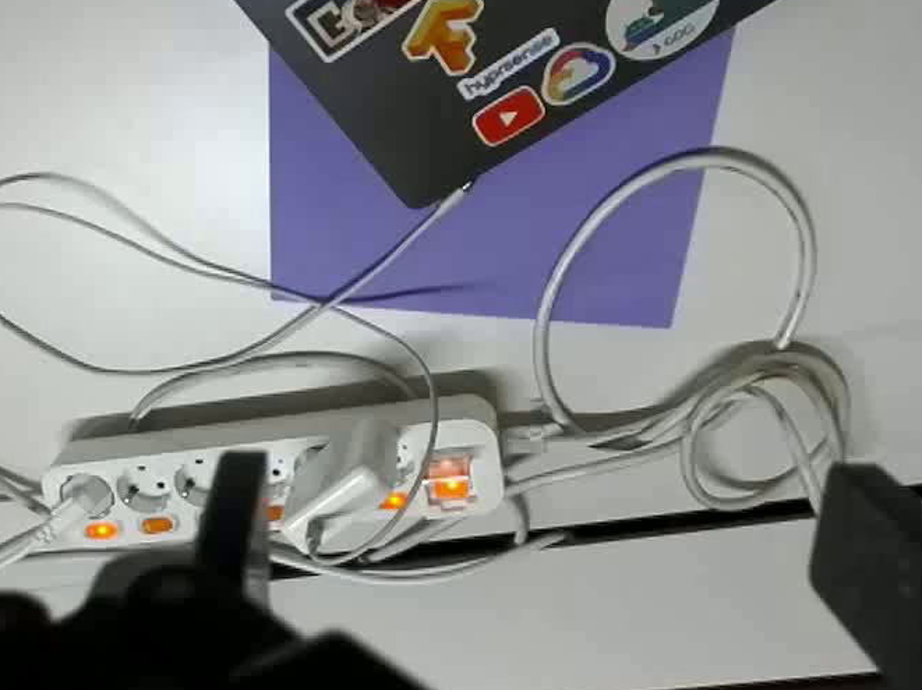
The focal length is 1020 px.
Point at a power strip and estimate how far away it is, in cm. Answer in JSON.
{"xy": [156, 467], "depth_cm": 69.2}
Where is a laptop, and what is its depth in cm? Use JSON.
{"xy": [472, 0], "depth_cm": 51.5}
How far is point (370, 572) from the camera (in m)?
0.767
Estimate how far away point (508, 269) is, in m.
0.642
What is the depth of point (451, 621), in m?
0.795
